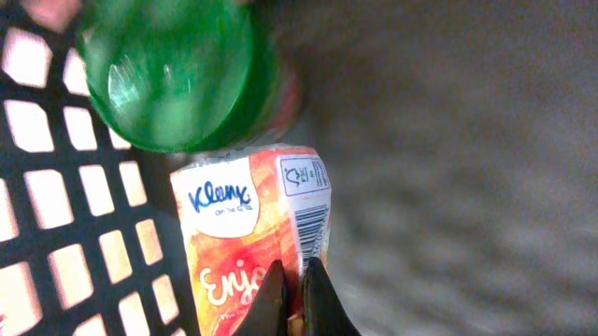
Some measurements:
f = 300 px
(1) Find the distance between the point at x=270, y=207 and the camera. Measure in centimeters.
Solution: 9.8 cm
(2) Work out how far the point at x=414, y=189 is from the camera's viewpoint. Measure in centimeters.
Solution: 16.9 cm
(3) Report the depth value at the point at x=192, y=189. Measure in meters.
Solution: 0.108 m
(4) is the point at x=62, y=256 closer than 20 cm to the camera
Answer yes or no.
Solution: Yes
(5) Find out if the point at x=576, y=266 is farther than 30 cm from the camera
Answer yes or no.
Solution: No
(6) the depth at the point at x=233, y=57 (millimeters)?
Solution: 98 mm
